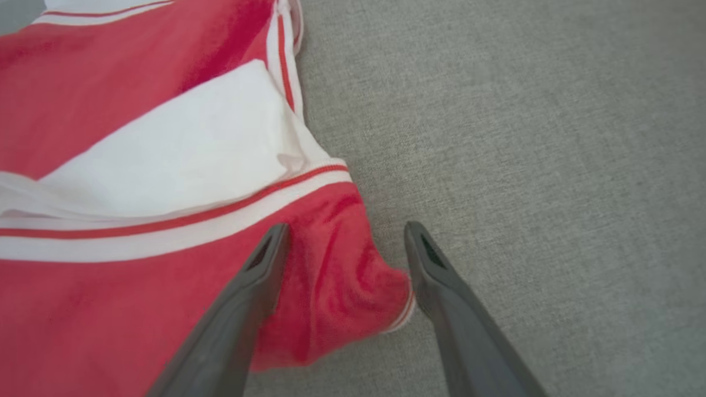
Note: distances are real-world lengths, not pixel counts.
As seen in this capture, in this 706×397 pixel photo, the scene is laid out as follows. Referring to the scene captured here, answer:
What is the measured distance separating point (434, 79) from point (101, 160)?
0.511 ft

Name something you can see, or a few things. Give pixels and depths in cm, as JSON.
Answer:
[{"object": "white sleeve", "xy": [174, 149], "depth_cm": 12.9}]

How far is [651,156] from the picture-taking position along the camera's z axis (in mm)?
120

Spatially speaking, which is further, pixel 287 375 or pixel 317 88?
pixel 317 88

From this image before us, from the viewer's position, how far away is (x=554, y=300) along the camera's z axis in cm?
10.4

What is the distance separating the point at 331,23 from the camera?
0.530 ft

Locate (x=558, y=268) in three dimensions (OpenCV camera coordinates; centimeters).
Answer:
(7.9, 2.7, 10.7)

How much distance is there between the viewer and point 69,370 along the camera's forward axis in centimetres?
10.5

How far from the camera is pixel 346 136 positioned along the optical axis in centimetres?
13.3

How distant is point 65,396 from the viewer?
10.1 cm

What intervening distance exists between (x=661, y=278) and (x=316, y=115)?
0.157 meters

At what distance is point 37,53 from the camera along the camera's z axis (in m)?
0.171

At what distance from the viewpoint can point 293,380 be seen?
103 mm

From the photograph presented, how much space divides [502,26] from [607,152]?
8.0 centimetres

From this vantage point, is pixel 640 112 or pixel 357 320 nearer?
pixel 357 320

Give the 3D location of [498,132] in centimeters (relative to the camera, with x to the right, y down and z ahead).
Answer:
(6.4, -2.9, 12.8)

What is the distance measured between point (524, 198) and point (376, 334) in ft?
0.264

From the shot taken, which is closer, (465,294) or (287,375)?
(465,294)
